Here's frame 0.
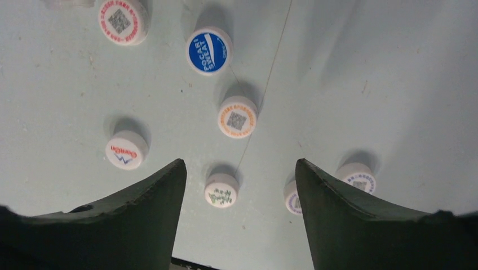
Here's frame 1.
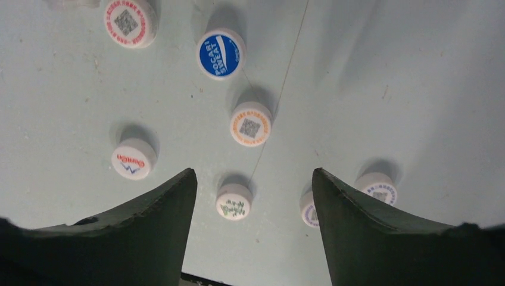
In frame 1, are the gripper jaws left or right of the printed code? right
